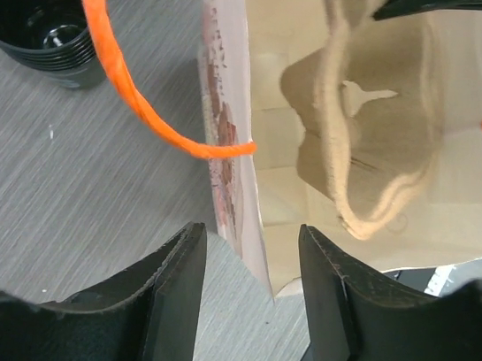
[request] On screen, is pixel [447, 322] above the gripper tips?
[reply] no
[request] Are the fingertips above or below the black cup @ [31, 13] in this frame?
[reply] below
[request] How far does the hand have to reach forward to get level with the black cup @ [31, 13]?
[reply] about 23.5 centimeters
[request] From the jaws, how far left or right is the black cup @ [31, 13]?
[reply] 19.8 centimeters left
